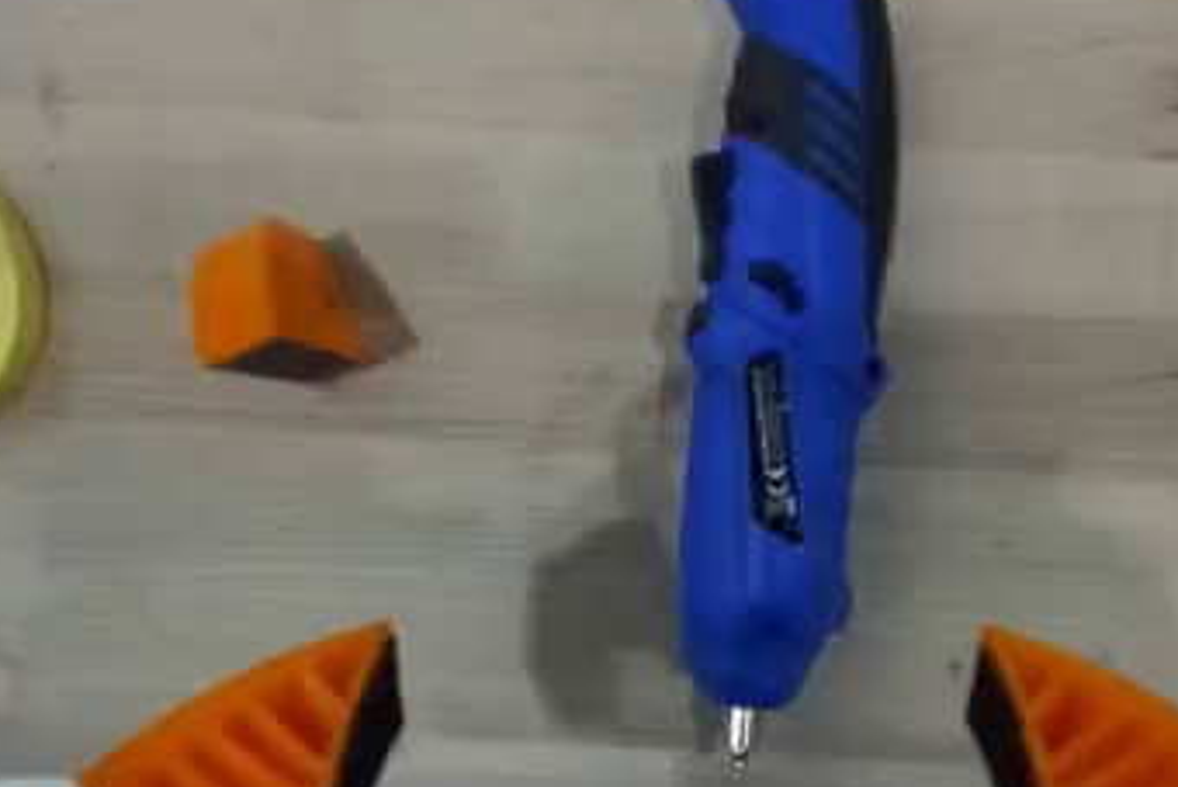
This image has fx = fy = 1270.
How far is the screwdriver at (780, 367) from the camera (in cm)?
34.8
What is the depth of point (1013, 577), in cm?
37.7
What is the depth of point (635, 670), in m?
0.38
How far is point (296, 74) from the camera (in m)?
0.37
